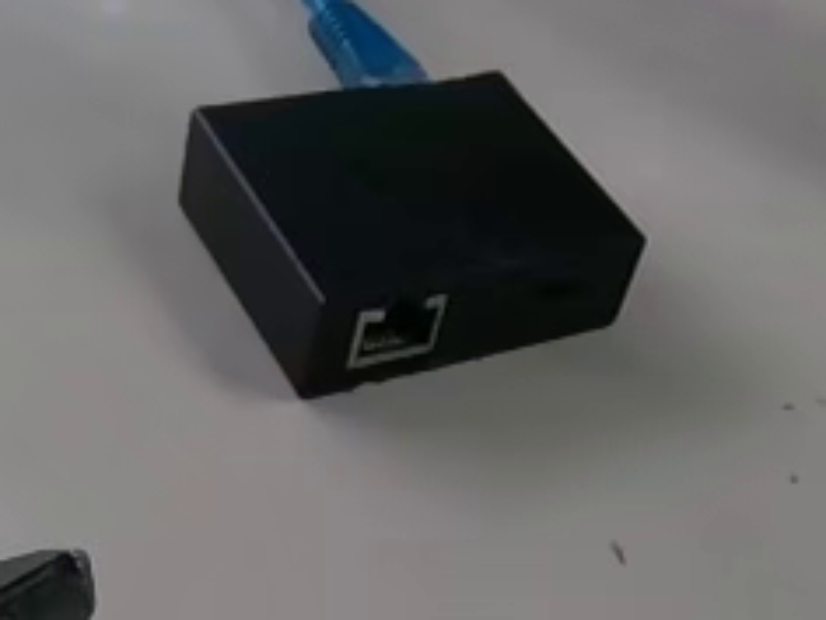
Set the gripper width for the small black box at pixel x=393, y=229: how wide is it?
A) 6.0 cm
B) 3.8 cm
A
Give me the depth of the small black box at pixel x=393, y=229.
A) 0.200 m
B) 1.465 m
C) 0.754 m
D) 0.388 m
A
